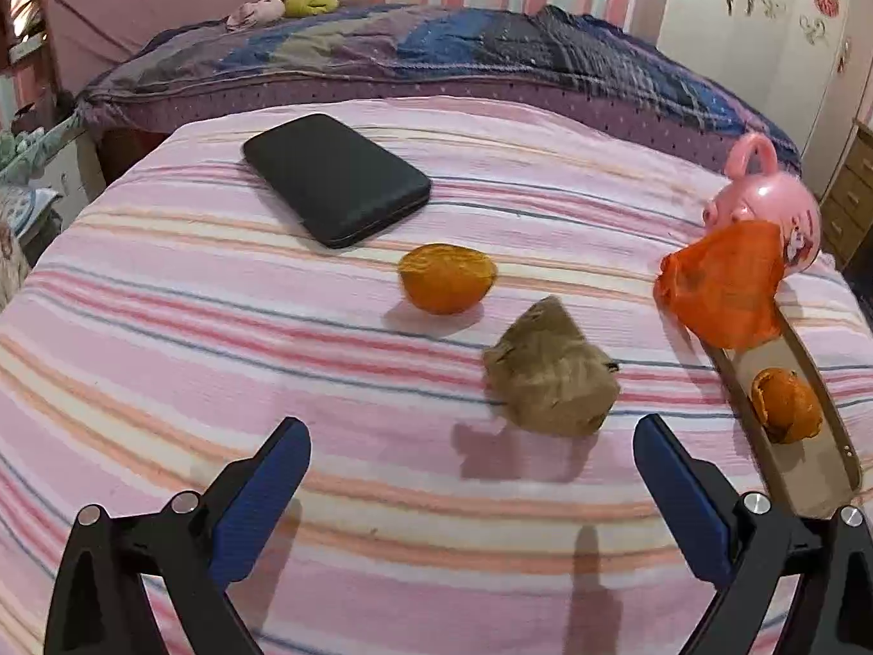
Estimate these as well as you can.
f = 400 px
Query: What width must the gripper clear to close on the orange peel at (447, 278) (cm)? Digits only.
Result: 4
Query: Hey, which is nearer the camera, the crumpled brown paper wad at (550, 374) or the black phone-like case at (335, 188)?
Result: crumpled brown paper wad
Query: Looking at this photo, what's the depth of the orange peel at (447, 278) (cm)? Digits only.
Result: 17
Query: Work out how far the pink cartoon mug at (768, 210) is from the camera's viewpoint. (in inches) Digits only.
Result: 7
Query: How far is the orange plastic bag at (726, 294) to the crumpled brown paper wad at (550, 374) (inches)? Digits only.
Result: 4
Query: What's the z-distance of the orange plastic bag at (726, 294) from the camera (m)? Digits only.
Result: 0.16
